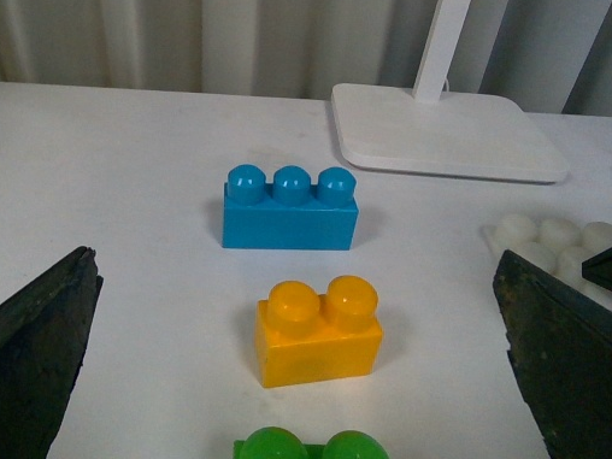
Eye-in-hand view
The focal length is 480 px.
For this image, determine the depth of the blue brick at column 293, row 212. 0.338 m.
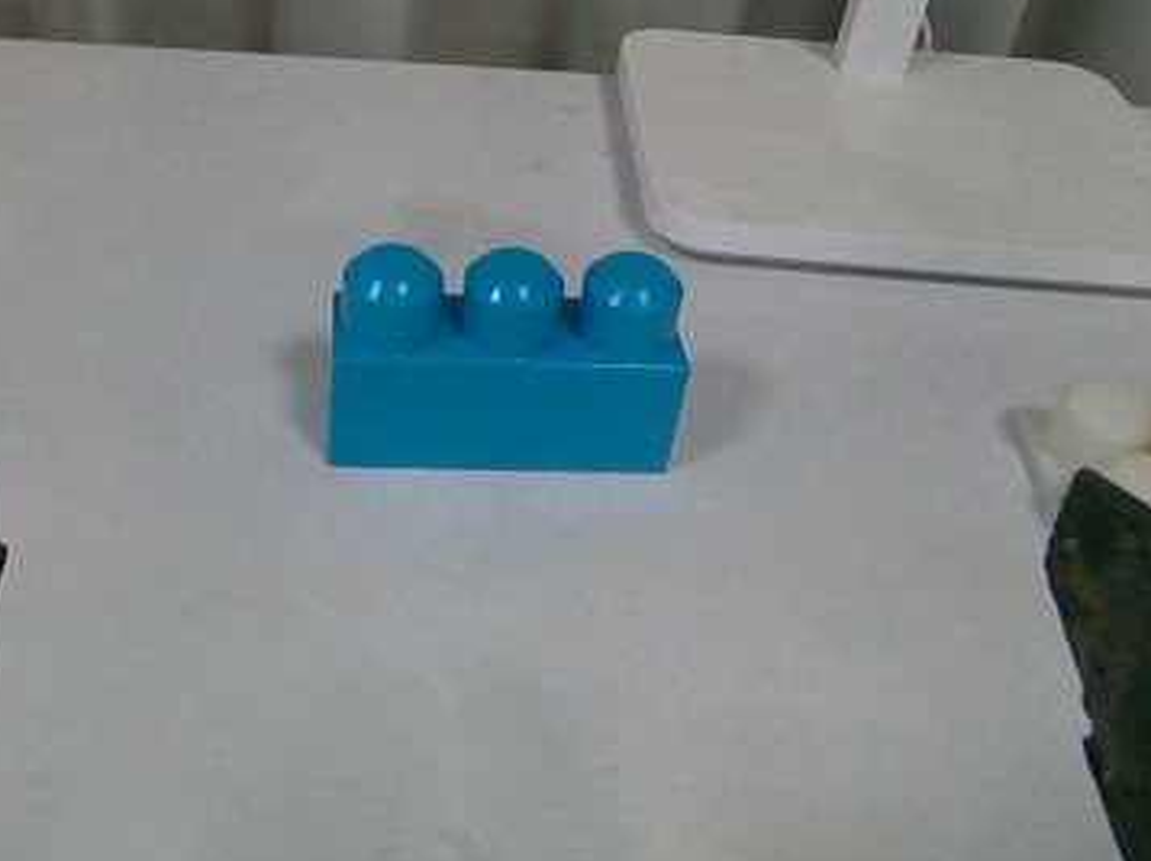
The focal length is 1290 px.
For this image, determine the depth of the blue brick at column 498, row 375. 0.340 m.
